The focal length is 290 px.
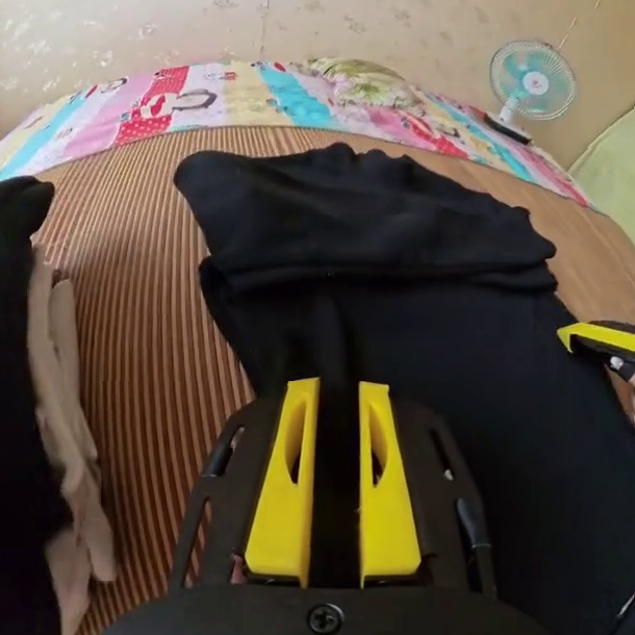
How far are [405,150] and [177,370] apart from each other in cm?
69.8

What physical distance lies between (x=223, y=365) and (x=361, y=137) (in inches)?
25.09

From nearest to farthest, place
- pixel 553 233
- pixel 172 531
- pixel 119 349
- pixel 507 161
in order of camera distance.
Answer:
pixel 172 531
pixel 119 349
pixel 553 233
pixel 507 161

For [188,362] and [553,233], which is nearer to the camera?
[188,362]

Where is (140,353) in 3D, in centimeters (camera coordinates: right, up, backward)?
(-16.6, -2.6, -24.7)

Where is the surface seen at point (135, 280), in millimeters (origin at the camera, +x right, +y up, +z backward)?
(-201, 50, -297)

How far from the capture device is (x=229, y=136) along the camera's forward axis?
0.54m

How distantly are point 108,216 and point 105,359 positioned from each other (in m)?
0.25

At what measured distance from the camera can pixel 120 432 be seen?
20.2cm

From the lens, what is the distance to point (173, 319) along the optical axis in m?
0.27

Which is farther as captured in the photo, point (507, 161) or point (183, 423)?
point (507, 161)

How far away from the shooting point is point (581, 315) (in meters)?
0.43

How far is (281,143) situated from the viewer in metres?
0.54

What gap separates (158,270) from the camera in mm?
307

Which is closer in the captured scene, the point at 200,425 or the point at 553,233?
the point at 200,425

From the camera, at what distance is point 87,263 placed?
1.004 ft

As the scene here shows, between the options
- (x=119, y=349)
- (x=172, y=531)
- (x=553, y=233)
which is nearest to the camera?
(x=172, y=531)

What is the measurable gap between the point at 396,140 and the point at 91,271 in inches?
28.54

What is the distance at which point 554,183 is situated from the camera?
0.92 metres

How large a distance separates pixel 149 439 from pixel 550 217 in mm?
1007

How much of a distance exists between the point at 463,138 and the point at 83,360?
1188 mm

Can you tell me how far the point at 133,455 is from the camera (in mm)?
193

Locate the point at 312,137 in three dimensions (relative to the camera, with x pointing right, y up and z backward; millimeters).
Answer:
(-15, 386, -580)
